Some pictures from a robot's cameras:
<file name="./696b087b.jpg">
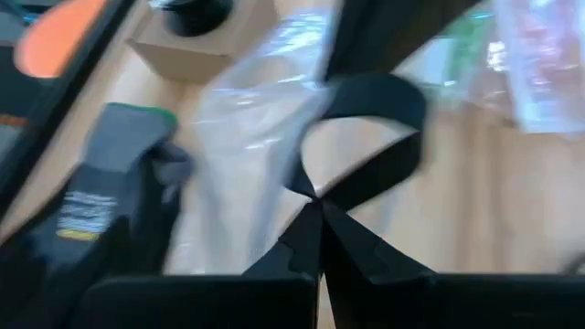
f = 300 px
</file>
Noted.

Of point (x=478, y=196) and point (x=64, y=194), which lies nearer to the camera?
Point (x=478, y=196) is closest.

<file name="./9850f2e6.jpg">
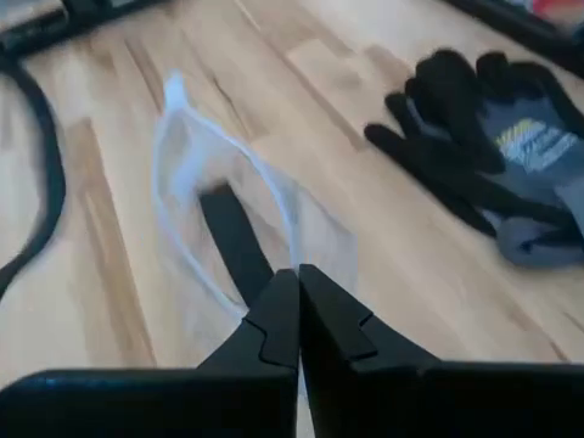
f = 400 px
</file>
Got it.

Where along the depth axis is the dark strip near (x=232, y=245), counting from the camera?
30.1cm, roughly.

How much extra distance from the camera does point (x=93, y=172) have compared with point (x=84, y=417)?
Roughly 33.4cm.

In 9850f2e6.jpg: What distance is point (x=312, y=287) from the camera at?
8.8cm, roughly.

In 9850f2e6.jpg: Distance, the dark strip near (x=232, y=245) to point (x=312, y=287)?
21.9cm or so.

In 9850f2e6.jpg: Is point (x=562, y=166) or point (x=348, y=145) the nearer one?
Going with point (x=562, y=166).

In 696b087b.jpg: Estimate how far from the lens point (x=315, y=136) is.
Its depth is about 26.3cm.

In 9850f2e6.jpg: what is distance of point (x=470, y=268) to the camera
27.0cm from the camera.

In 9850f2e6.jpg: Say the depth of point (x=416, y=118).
It's roughly 33.5cm from the lens.

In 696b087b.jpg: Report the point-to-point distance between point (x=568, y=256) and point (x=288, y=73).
Around 26.2cm, point to point.

